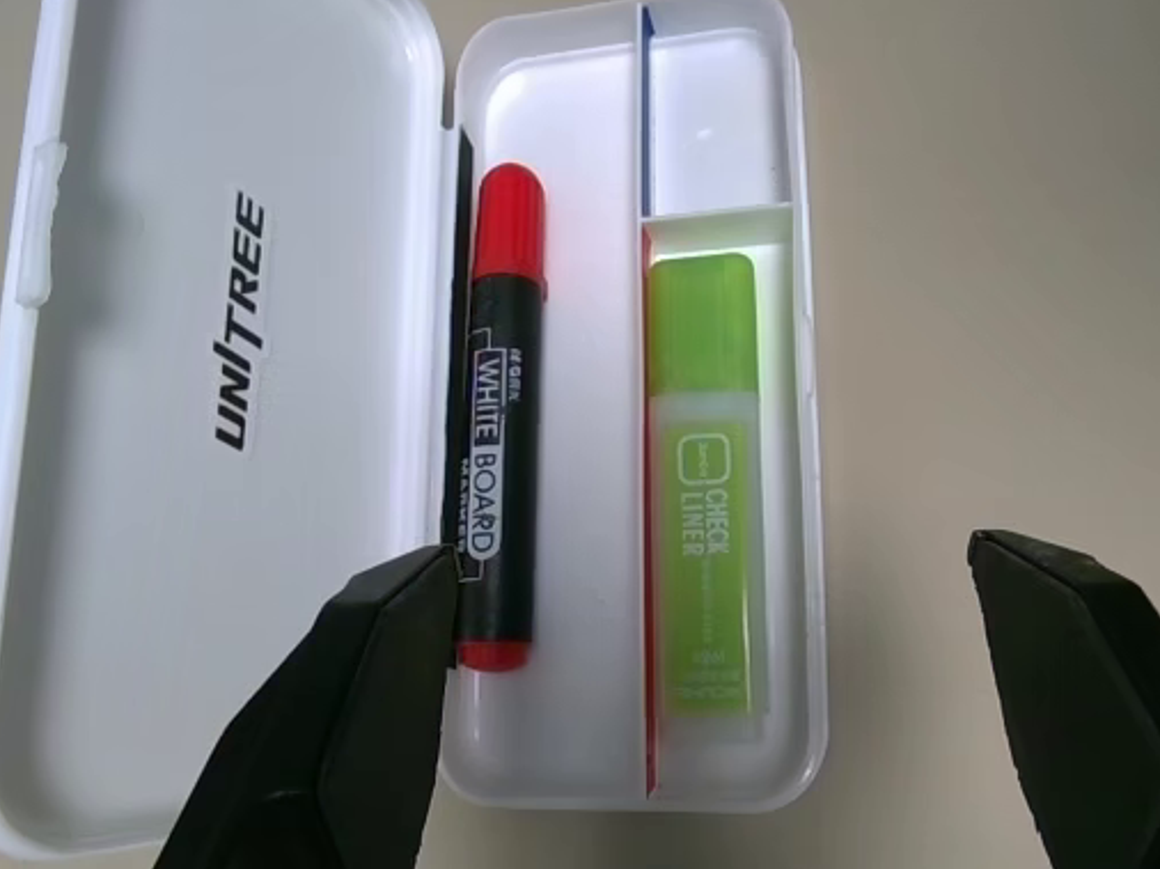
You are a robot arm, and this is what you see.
(1) If your gaze crosses the photo side to side and lands on the red-and-black marker located at (500, 448) earlier than the green highlighter located at (704, 306), which edge is it heading toward, left or right?
Solution: Right
(2) Put a dot at the midpoint of the red-and-black marker located at (500, 448) and the green highlighter located at (704, 306): is the red-and-black marker located at (500, 448) to the dot's left or right?
Solution: Left
(3) If your eyes travel up the frame, which of the green highlighter located at (704, 306) or the red-and-black marker located at (500, 448) is the final one they meet?
Solution: The green highlighter
